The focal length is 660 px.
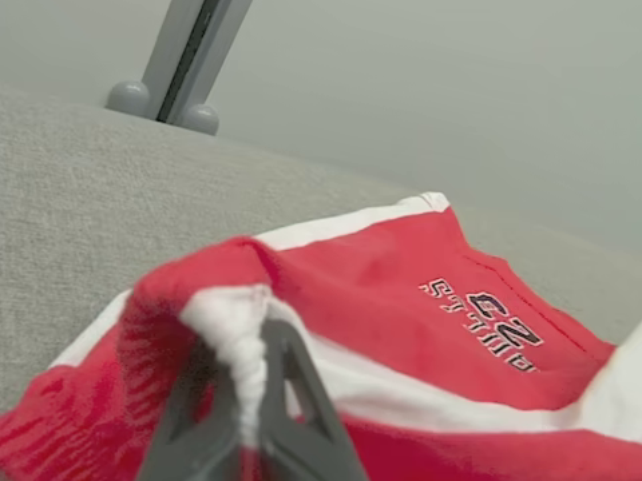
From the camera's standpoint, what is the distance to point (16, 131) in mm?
268

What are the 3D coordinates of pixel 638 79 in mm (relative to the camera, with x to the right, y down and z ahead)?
(390, -195, 852)

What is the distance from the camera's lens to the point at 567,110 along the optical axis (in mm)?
851

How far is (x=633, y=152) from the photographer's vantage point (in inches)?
37.01

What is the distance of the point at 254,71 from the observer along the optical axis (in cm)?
68.1

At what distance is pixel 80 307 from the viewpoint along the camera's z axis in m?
0.195

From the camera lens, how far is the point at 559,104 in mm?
841

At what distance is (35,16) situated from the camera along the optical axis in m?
0.578

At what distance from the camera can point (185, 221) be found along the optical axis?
264 millimetres

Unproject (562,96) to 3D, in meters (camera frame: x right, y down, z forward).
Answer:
(0.292, -0.171, 0.833)

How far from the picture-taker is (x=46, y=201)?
0.232 metres

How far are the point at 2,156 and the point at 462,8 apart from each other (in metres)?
0.574

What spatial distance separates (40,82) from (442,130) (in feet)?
1.483

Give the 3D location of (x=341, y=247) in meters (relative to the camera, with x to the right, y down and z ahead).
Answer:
(0.009, 0.004, 0.285)

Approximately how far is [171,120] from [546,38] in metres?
0.423

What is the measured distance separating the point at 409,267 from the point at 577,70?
602 mm
